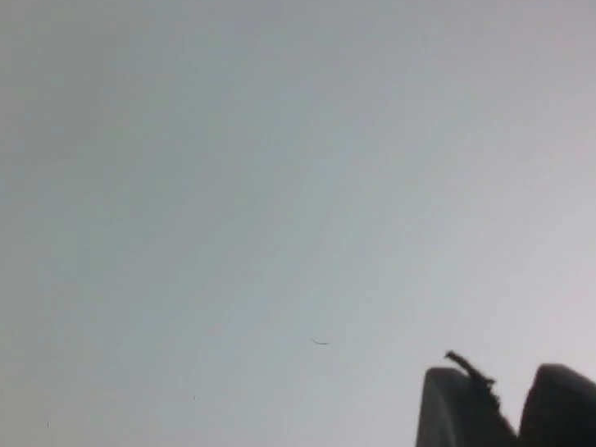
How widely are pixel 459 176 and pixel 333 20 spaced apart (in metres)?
0.12

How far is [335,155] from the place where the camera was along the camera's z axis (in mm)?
446

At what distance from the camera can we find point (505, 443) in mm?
97

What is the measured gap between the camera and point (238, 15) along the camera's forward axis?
0.42 meters

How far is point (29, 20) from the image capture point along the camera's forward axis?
41.9cm

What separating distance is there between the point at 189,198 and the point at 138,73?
0.266 feet

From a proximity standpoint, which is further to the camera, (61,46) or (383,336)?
(383,336)

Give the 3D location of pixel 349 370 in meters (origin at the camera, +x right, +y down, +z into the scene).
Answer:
(0.033, 0.095, 0.486)

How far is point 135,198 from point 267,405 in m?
0.16

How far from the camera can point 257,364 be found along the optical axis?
0.48 metres

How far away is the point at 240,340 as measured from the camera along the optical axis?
0.48 meters

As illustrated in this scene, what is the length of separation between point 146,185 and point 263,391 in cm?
15.7

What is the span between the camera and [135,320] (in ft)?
1.55

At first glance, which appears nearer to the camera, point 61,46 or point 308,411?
point 61,46

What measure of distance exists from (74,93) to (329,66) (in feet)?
0.50

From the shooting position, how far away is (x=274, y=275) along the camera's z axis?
46.7 cm

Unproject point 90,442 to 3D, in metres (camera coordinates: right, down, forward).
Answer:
(-0.142, 0.151, 0.497)

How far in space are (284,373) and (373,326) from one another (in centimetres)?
6.6

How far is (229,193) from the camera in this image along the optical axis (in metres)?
0.45

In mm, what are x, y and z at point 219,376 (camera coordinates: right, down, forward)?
(-52, 102, 486)
